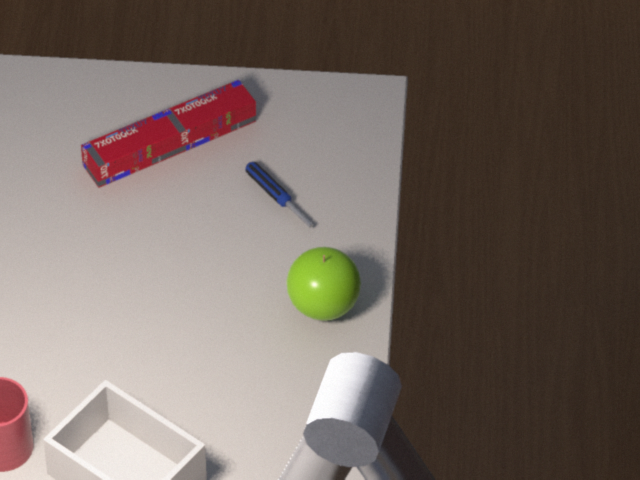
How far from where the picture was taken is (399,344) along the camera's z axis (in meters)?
4.241

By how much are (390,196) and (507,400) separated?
1.025m

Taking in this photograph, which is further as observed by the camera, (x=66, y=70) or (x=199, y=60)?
(x=199, y=60)

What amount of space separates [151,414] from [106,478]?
0.093 metres

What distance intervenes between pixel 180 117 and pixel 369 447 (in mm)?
834

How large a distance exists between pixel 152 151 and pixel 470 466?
106.2 centimetres

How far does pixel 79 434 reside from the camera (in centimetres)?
295.8

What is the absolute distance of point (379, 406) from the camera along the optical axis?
250.8cm

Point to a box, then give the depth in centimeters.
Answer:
(168, 133), 322.3 centimeters

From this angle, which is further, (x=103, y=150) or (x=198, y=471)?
(x=103, y=150)

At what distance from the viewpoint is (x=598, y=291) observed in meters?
4.311

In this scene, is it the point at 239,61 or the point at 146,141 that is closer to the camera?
the point at 146,141

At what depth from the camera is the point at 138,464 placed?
2961 mm

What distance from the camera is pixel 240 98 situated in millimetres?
3259

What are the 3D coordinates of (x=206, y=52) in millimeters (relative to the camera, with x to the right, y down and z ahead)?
(-190, -314, 4637)

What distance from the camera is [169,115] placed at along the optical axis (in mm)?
3241

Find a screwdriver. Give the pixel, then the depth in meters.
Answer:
(274,189), 3.195 meters

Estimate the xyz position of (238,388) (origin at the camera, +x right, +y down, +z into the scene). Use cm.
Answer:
(-8.9, 16.2, 303.1)

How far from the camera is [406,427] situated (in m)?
4.140
